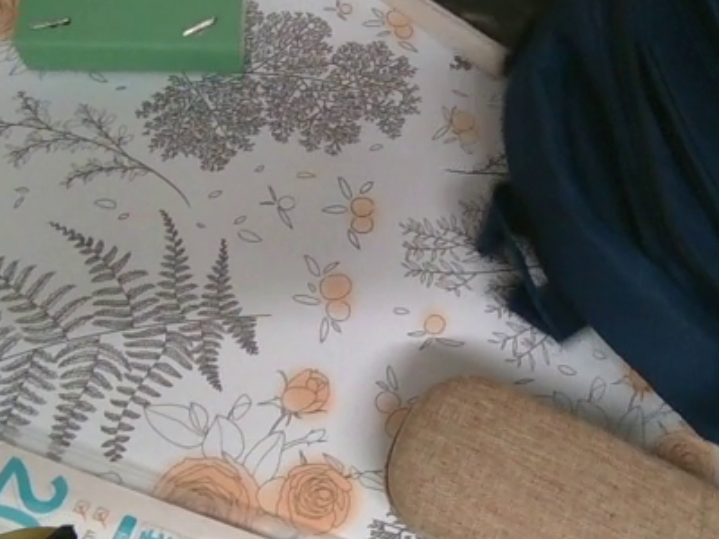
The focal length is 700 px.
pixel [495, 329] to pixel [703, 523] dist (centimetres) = 10.5
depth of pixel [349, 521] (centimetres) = 25.9
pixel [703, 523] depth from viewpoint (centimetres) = 22.7
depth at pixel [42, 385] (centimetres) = 27.2
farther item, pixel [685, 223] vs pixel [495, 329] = pixel [495, 329]
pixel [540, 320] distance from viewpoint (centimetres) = 28.2
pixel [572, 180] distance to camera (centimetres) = 25.4
